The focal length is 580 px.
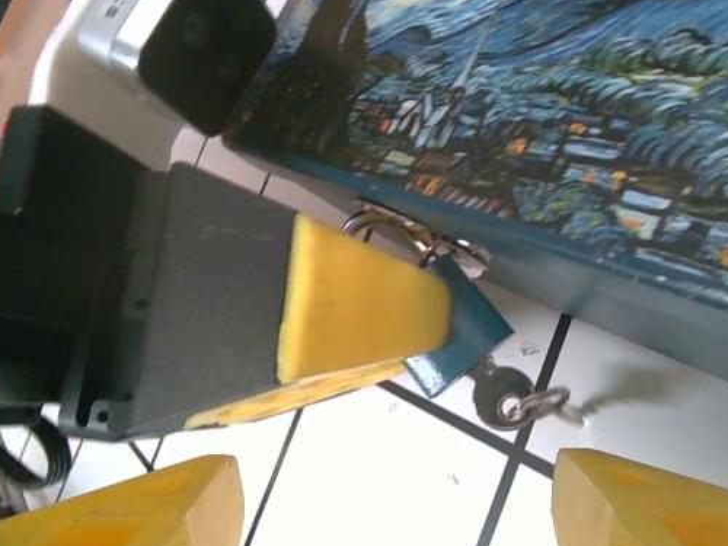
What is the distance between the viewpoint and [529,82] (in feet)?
0.315

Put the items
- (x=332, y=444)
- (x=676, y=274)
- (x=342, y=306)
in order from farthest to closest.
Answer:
(x=332, y=444) → (x=342, y=306) → (x=676, y=274)

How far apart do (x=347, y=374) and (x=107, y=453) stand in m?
0.289

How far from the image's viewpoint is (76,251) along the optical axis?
124 mm

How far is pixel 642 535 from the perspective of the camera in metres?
0.063

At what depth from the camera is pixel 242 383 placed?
0.371 feet

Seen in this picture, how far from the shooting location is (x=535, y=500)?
0.519ft

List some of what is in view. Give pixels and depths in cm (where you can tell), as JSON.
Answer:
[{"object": "key", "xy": [504, 392]}, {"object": "small blue padlock", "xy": [469, 329], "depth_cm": 13.2}, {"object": "swirl-painted box", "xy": [619, 105], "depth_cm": 8.5}]

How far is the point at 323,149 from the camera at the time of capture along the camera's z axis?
13.4cm

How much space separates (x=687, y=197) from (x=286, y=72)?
0.120 metres

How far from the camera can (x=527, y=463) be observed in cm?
16.3

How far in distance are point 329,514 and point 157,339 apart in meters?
0.121

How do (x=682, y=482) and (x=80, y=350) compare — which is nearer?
(x=682, y=482)

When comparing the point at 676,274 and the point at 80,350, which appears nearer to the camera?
the point at 676,274

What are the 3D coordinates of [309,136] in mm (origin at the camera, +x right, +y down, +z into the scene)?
(-13, -33, 141)

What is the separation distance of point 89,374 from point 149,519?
2.53 inches

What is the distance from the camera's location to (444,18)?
4.73 inches

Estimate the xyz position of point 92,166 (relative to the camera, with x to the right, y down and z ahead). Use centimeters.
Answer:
(-5.9, -2.3, 12.6)
